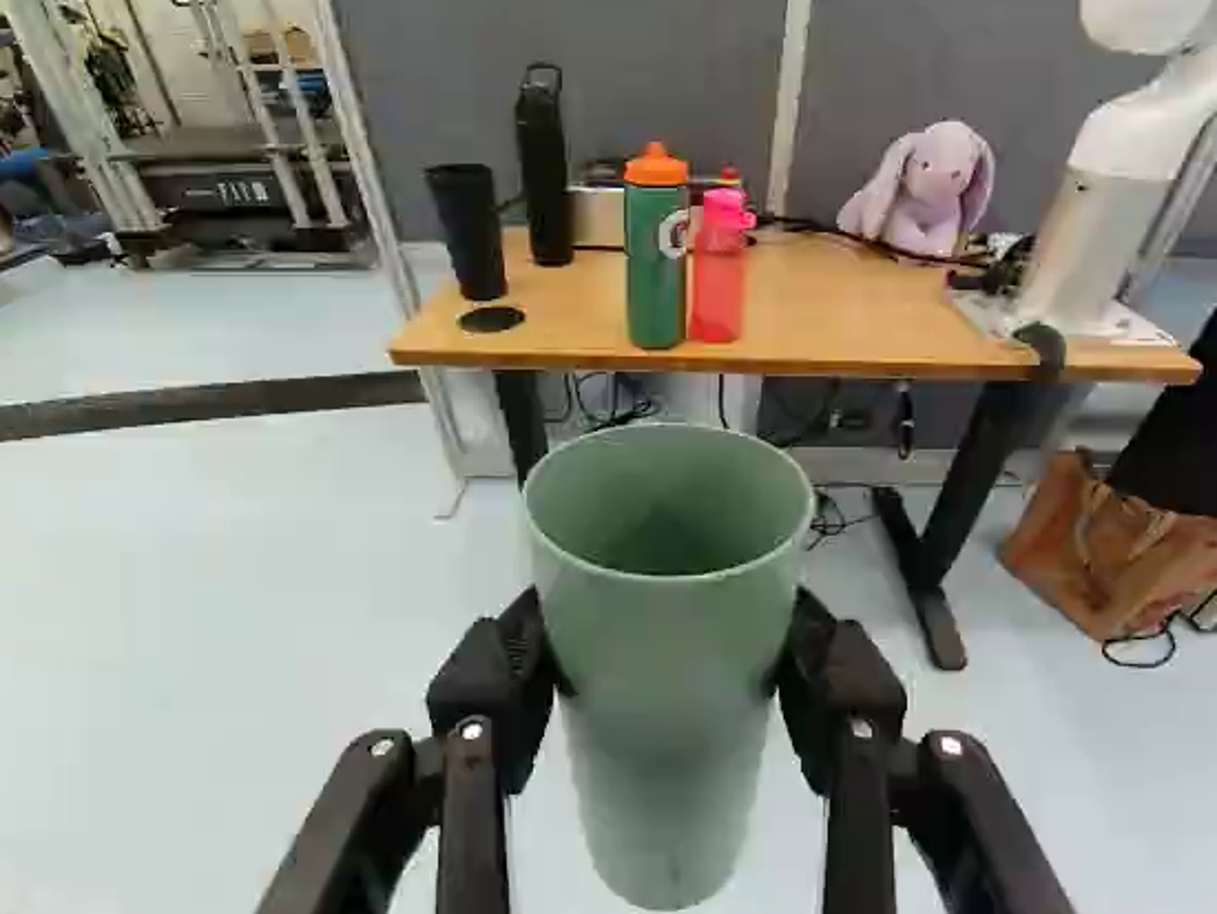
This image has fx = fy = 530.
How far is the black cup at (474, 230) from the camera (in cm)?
72.3
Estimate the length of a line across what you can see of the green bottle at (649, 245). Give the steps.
True span ≈ 6.6 cm
Edges: (627, 245), (684, 245)
Span in the image = 684 - 627 = 57 px
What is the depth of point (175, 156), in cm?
263.4
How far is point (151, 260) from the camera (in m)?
3.10
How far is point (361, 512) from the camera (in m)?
1.50
